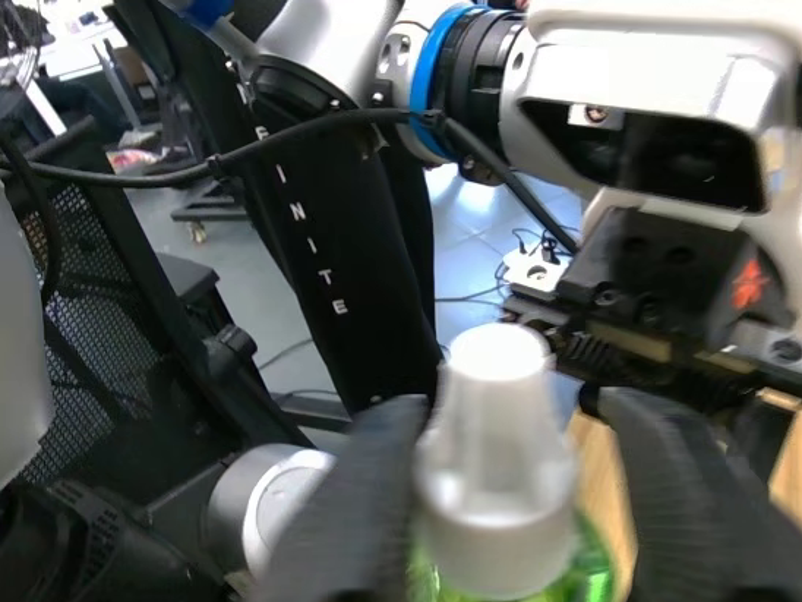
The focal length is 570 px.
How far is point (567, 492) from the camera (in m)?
0.09
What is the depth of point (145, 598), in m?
0.28
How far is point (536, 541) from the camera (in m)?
0.09
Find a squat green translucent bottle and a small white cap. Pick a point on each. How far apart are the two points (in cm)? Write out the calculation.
Squat green translucent bottle: pixel (512, 570), depth ≈ 8.8 cm
Small white cap: pixel (495, 460), depth ≈ 8.5 cm
Offset in the image plane ≈ 1.8 cm
Depth offset = 8.8 - 8.5 = 0.3 cm
Distance = √(offset in the image plane² + depth offset²) = √(1.8² + 0.3²) = 1.8 cm
